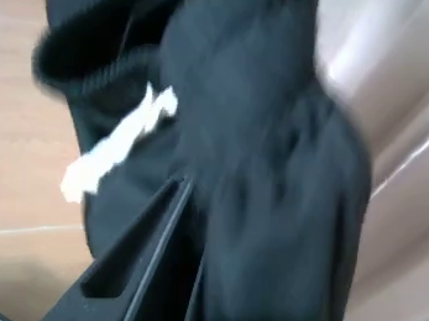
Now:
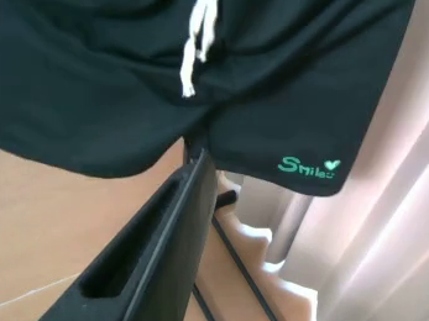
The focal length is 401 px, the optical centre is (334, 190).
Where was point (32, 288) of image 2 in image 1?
[45, 224]
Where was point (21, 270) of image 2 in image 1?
[40, 204]
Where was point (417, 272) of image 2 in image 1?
out of view
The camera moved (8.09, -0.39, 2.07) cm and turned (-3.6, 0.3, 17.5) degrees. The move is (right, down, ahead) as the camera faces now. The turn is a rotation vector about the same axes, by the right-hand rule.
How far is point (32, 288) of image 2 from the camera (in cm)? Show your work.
Match in image 1: (45, 224)
Lens distortion: too large to triangulate
Estimated depth ~ 111.9 cm
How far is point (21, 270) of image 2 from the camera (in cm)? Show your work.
Match in image 1: (40, 204)
Lens distortion: too large to triangulate
Estimated depth ~ 113.4 cm
